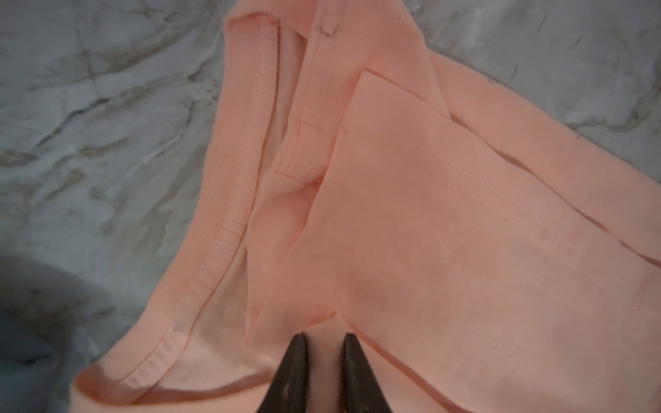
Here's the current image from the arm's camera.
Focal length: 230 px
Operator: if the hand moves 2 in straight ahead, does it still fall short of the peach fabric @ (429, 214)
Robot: no
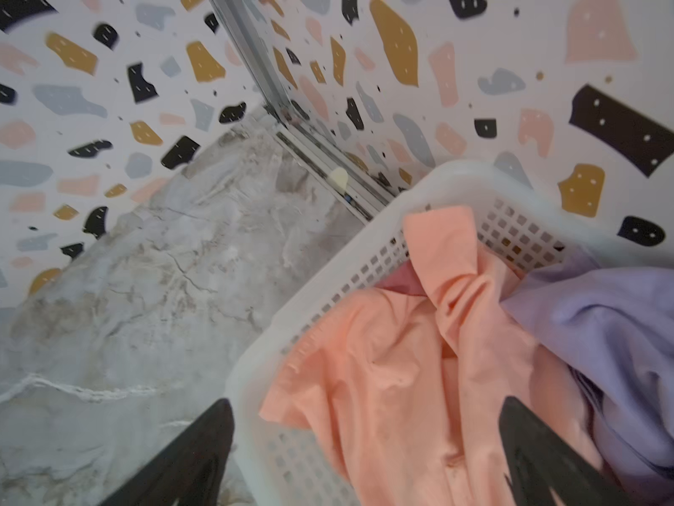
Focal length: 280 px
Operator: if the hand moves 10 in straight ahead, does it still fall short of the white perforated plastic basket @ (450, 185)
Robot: no
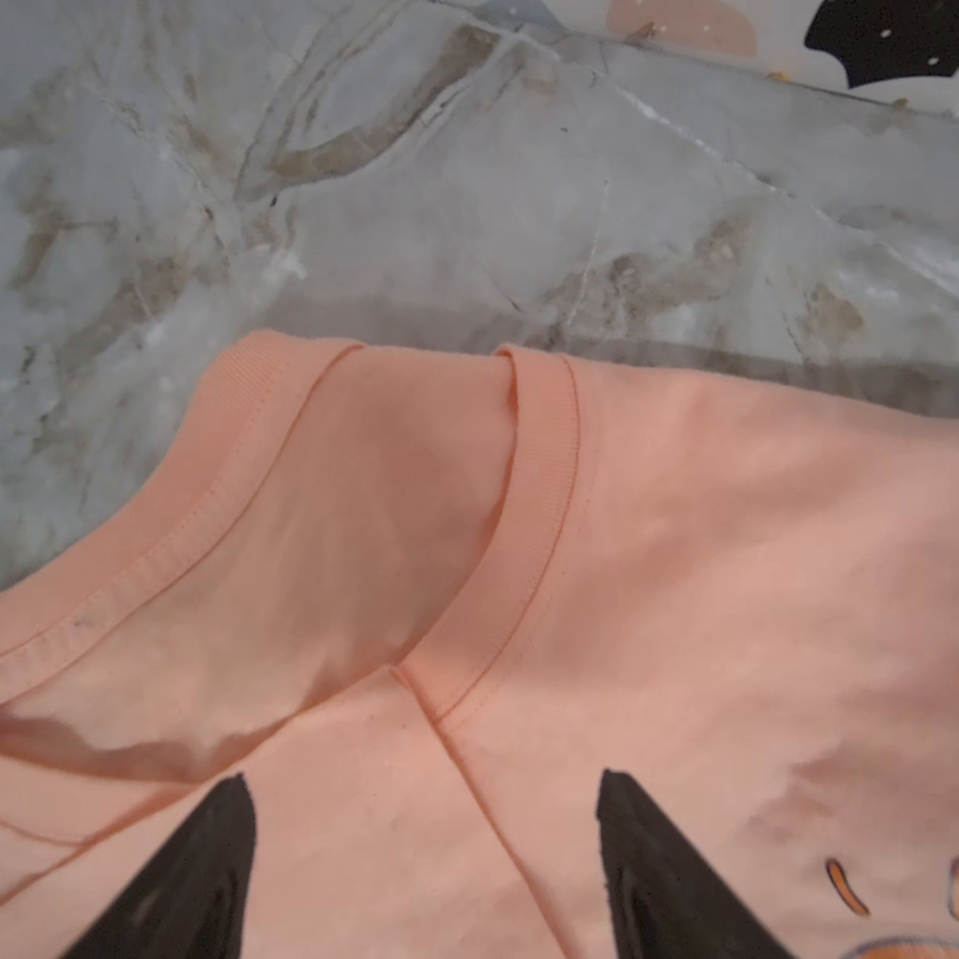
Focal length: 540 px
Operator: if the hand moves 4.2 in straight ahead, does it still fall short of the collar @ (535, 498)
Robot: no
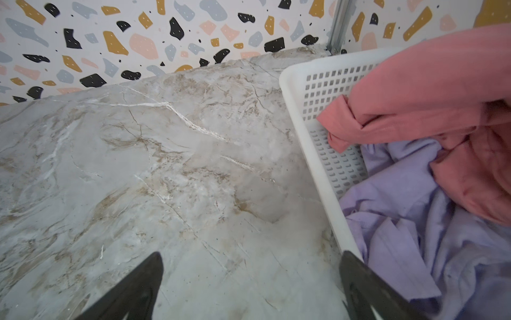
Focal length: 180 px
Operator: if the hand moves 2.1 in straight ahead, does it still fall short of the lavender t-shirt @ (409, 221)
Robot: yes
